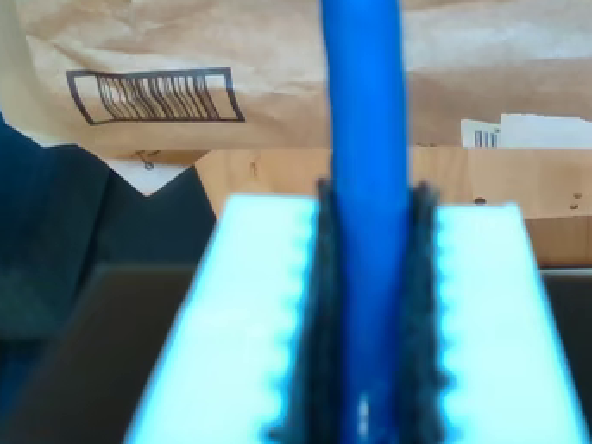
From the viewpoint of this photo, pixel (130, 68) is 0.488 m away.
The camera sees pixel (19, 320) at a depth of 1.134 m.
Seen from the camera, pixel (249, 114) lies at a depth of 0.505 m.
Measured from the camera, the farther of pixel (163, 125) and pixel (64, 239) is pixel (64, 239).
In this image, the depth of pixel (240, 56) is roughly 0.481 m.
